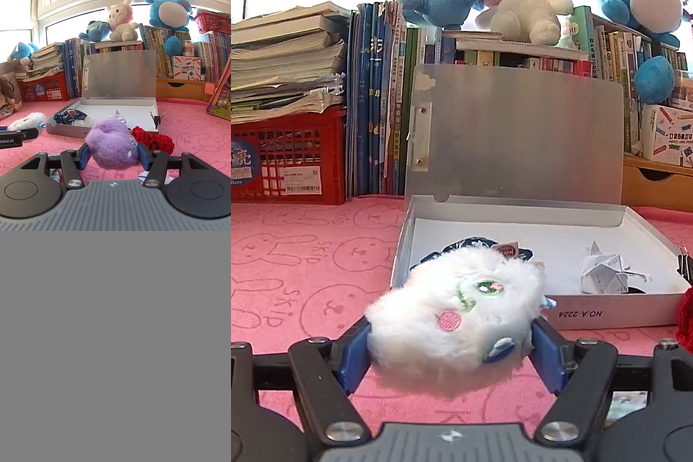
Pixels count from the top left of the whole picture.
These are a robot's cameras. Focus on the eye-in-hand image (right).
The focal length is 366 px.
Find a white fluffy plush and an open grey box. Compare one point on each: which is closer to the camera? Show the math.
White fluffy plush: pixel (456, 317), depth ~ 12.9 cm
Open grey box: pixel (605, 317), depth ~ 27.0 cm
Compare the depths: 12.9 < 27.0
Answer: white fluffy plush
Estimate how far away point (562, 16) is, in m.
0.534
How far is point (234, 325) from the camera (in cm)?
25.0
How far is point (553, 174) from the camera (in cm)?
50.3
